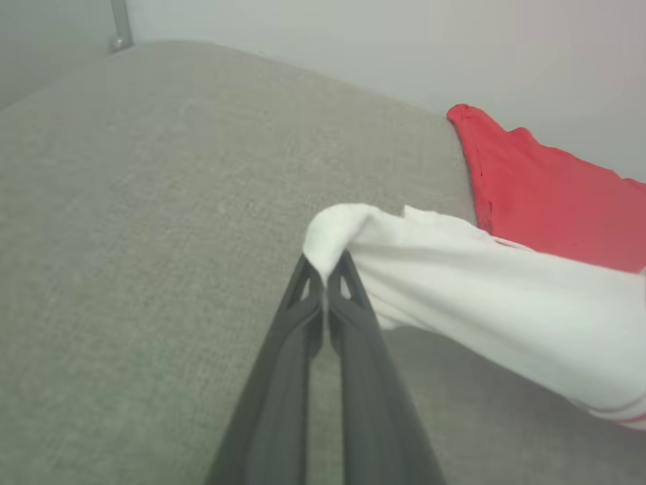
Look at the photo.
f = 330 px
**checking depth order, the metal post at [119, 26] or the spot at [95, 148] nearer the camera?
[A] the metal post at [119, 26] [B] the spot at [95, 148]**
[B]

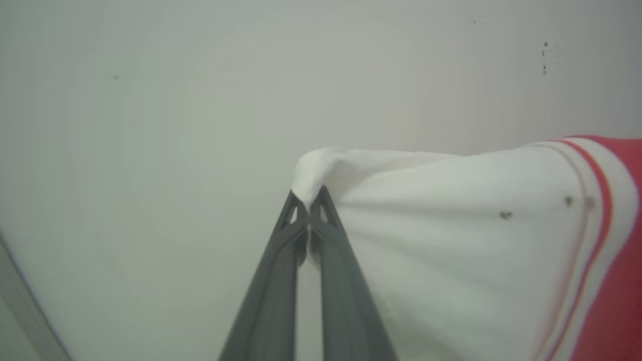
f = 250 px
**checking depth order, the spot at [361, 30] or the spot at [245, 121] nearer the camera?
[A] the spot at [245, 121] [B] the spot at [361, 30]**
[B]

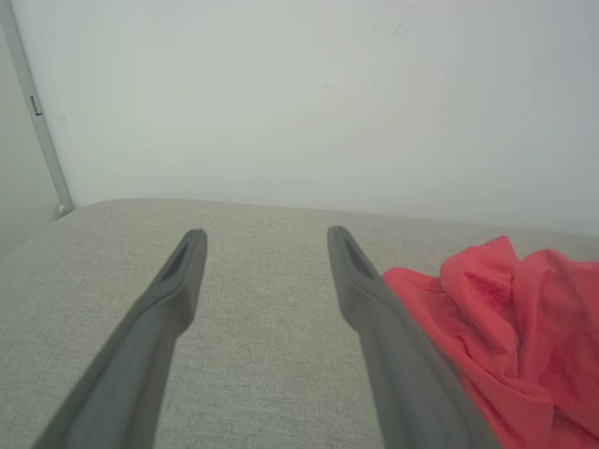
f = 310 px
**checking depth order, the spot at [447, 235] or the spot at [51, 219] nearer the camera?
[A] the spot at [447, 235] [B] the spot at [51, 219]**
[A]

